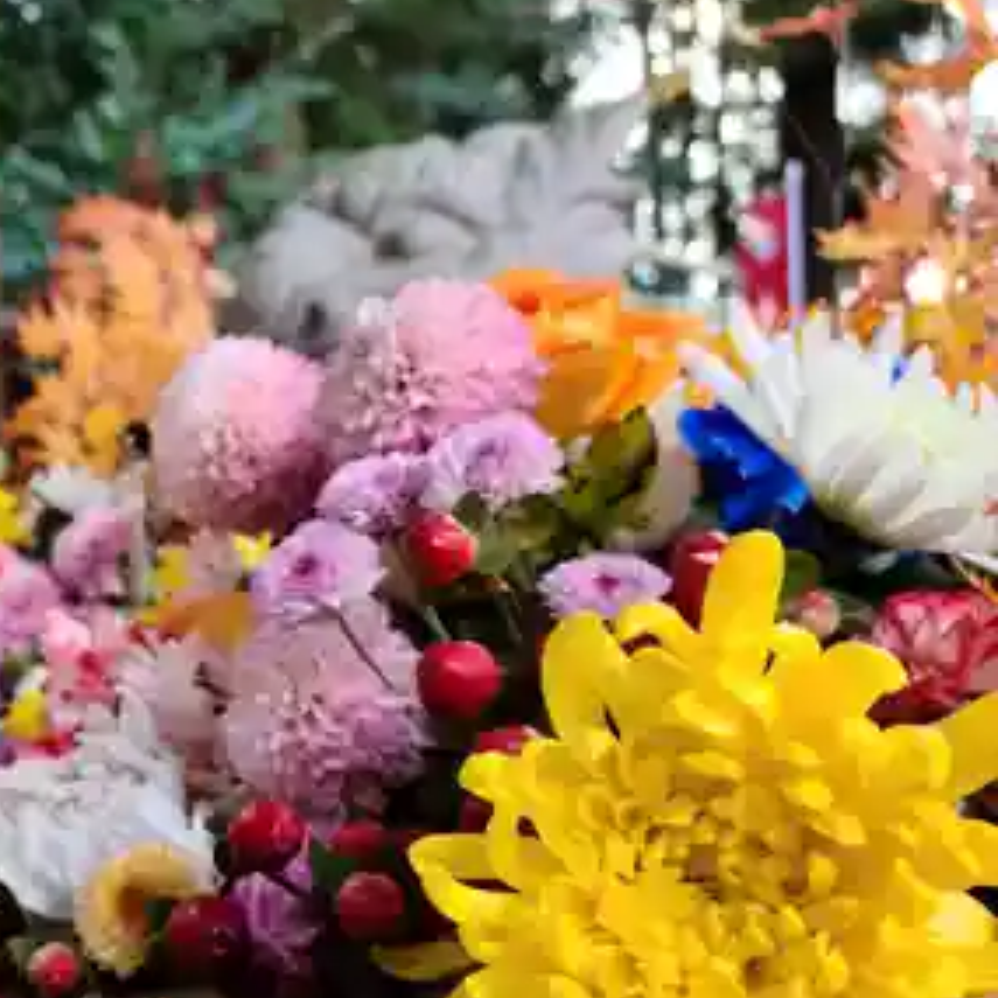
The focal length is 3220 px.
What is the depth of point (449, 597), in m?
0.728
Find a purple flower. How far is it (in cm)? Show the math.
Position in the image: (327, 712)
Endpoints: (257, 793), (397, 632)
Size in the image = √((397 - 257)² + (793 - 632)²) = 213 px
Physical size ≈ 4.8 cm
Depth = focal length · physical size / size in the image = 3220 · 4.8 / 213 = 72.6 cm
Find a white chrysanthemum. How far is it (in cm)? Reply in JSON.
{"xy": [64, 817], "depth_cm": 77.5}
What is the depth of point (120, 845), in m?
0.759
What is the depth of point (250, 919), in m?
0.723
